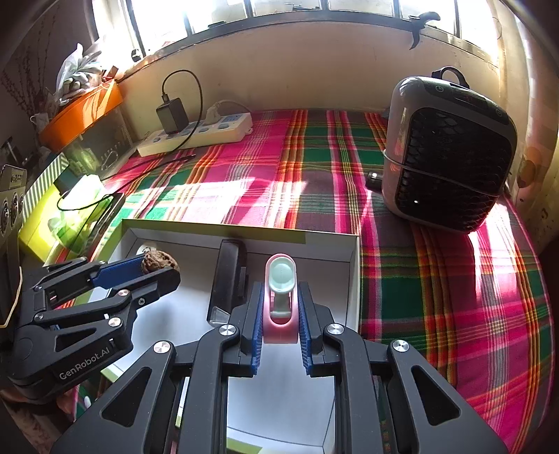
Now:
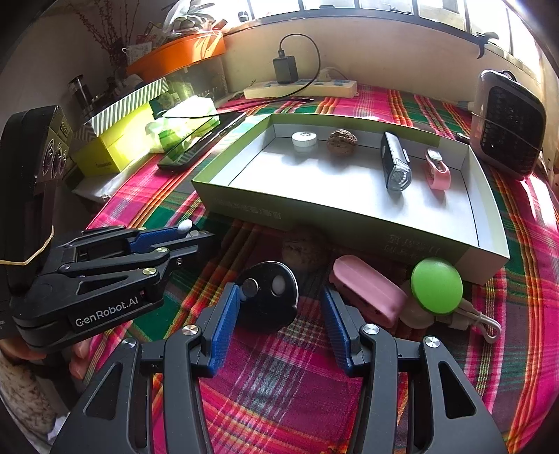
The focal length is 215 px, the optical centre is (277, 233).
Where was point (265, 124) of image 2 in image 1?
[118, 233]
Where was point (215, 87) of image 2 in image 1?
[117, 142]
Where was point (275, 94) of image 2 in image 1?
[164, 149]
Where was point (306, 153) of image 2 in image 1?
hidden
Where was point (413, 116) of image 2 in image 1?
[310, 155]
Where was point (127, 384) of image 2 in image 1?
on the gripper
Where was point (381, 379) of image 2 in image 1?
on the gripper
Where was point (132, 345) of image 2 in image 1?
on the gripper
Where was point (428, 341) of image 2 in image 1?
on the gripper
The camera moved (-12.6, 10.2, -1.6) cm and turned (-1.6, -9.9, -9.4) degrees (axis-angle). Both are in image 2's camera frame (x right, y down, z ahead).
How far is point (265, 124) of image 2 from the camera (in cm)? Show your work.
Same point in image 1: (118, 233)
Lens distortion: too large to triangulate
Estimated depth ≈ 23.6 cm
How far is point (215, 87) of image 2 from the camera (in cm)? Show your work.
Same point in image 1: (117, 142)
Lens distortion: too large to triangulate
Estimated depth ≈ 48.7 cm
